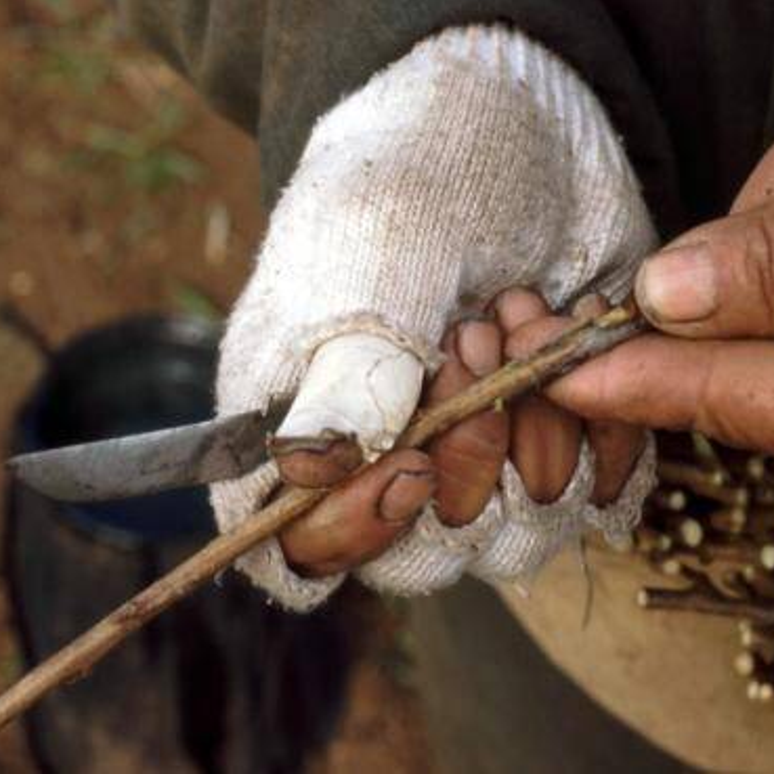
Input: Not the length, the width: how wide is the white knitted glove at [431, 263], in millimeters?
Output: About 89 mm across.
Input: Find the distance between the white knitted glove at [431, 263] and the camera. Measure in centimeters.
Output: Close to 44.1 cm.
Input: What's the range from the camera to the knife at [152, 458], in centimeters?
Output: It's 41.1 cm away.
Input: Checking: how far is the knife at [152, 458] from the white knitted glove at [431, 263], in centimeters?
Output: Around 6.9 cm, point to point.
